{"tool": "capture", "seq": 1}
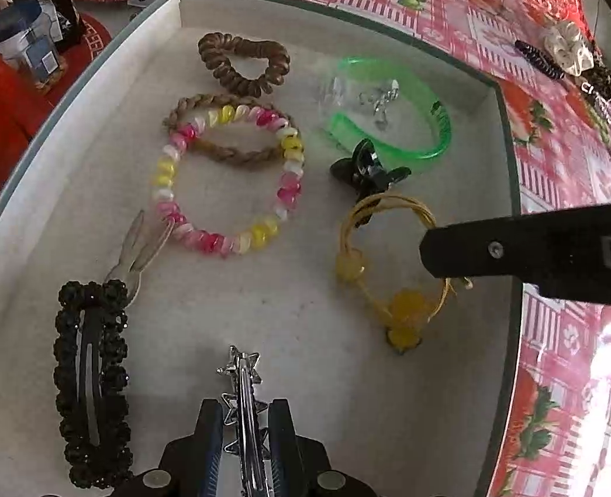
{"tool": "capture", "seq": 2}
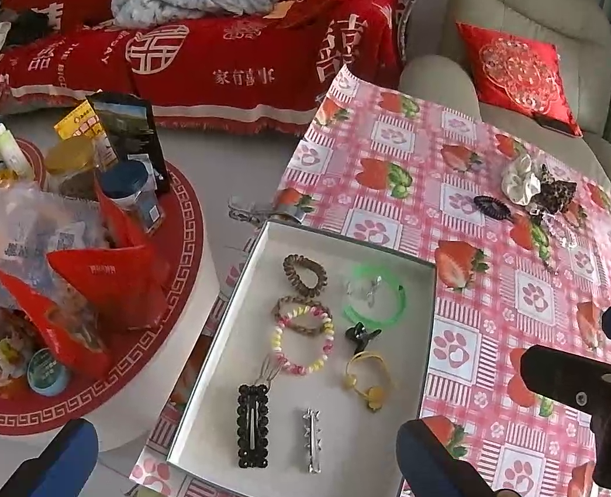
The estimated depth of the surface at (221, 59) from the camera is 115.2 cm.
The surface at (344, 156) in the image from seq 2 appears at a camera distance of 56.8 cm.
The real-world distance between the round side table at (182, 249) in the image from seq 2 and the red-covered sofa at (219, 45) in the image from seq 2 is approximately 87.4 cm.
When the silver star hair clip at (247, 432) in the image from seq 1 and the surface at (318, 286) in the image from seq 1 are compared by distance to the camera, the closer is the silver star hair clip at (247, 432) in the image from seq 1.
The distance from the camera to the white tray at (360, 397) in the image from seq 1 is 13.2 cm.
